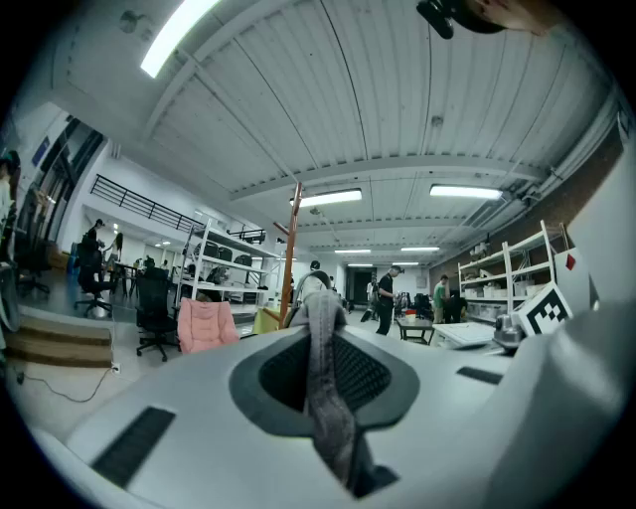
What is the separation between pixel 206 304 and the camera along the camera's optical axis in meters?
1.535

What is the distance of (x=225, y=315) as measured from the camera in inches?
61.83

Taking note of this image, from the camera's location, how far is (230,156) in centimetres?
173.9

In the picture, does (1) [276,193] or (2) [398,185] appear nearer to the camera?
(2) [398,185]

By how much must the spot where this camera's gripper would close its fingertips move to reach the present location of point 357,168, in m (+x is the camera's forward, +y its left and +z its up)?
(1.668, -0.494, 1.177)

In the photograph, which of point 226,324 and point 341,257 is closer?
point 226,324

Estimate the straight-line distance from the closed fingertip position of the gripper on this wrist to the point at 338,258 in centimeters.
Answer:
519.2

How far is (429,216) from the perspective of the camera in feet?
9.665

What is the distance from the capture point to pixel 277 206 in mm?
3098

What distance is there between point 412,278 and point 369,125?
6056 millimetres

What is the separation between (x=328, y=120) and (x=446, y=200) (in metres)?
2.620

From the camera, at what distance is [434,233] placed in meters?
3.736

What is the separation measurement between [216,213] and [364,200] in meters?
7.233

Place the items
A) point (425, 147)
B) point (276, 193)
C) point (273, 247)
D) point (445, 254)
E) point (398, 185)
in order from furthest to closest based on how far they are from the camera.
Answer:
point (445, 254)
point (273, 247)
point (276, 193)
point (398, 185)
point (425, 147)

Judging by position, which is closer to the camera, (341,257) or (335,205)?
(335,205)

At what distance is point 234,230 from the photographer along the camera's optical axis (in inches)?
286.57

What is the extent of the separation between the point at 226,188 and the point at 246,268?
5.271 ft

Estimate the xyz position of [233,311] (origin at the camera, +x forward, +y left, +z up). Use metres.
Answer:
(2.176, 1.409, -0.949)

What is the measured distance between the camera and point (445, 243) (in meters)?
4.310

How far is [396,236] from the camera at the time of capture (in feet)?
13.799

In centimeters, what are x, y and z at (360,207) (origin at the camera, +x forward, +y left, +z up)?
(295.6, -85.2, 96.7)

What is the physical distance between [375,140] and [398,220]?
2.222m

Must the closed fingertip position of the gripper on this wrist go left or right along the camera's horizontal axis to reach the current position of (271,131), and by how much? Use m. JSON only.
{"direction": "left", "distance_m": 0.560}

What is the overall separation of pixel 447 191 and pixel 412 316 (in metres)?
2.101

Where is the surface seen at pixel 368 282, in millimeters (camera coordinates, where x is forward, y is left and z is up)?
(5697, -1945, -1142)

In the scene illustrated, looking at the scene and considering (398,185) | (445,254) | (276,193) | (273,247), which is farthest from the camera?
(445,254)

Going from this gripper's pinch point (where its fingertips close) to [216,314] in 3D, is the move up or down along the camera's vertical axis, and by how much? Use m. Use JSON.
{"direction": "down", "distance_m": 0.693}
